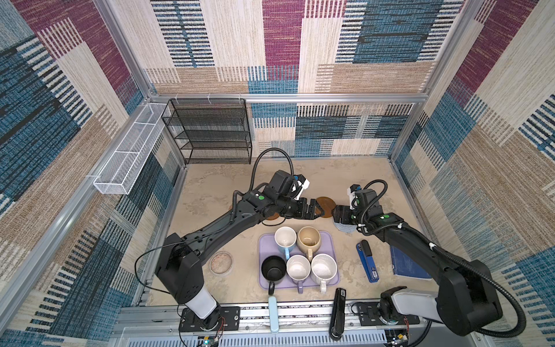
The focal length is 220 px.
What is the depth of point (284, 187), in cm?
62.9
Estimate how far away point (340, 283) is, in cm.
81.6
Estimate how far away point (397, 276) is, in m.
0.830
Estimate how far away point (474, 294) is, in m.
0.445
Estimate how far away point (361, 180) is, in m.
1.135
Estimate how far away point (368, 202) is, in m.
0.669
